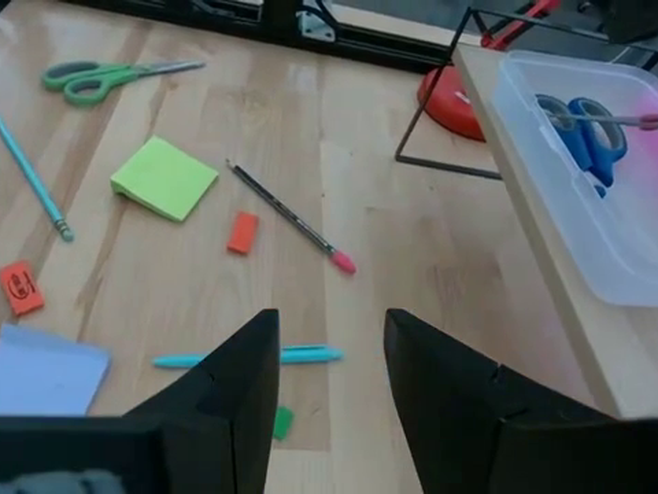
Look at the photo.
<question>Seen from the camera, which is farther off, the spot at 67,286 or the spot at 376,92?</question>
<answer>The spot at 376,92</answer>
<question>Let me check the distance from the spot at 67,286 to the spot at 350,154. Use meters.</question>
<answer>0.331 meters</answer>
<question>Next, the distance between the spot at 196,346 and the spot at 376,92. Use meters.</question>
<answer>0.448 meters</answer>
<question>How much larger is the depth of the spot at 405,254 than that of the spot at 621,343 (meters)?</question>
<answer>0.204 meters</answer>
